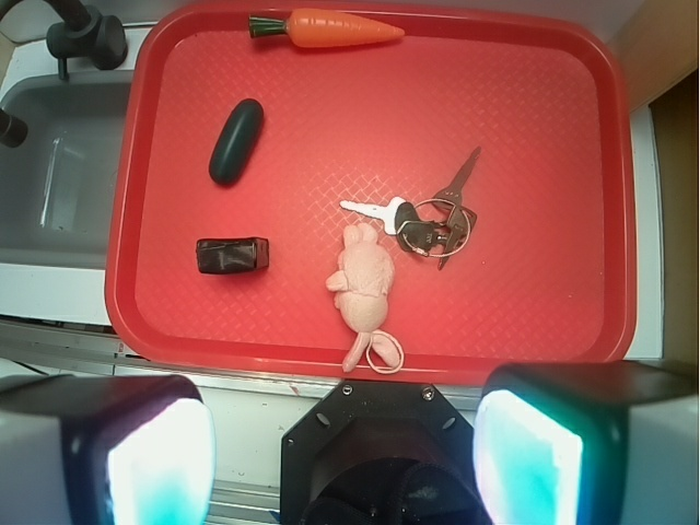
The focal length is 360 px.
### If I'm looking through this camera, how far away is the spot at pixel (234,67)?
Around 0.313 metres

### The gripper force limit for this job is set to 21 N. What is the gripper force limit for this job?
21 N.

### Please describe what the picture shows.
The picture shows a red tray beside a grey sink, holding a toy carrot, a dark green elongated object, a small black block-shaped object, a pink plush toy and a set of keys, with parts of a gripper visible at the bottom.

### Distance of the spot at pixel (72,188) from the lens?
Around 0.327 metres

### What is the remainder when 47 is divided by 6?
The remainder is 5.

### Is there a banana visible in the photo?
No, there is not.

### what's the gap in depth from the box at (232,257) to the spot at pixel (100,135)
Around 0.067 metres

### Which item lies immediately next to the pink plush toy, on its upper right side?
A bunch of keys on a ring lies next to the plush toy.

